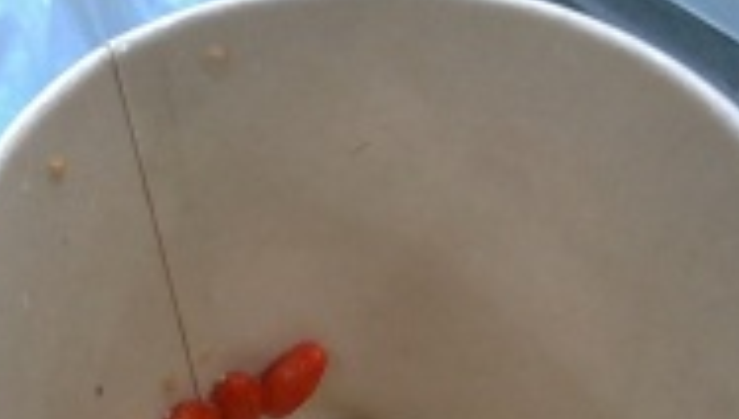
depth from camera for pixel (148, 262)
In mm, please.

I'd estimate 107 millimeters.

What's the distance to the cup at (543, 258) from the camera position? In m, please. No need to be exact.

0.11 meters from the camera.

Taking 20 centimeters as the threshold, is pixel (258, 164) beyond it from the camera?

nope

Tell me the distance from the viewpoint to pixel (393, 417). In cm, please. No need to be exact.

I'd estimate 16 centimeters.

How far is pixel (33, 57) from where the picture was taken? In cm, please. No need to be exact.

21 centimeters from the camera.

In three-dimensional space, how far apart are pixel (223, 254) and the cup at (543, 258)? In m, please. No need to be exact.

Close to 0.04 meters.

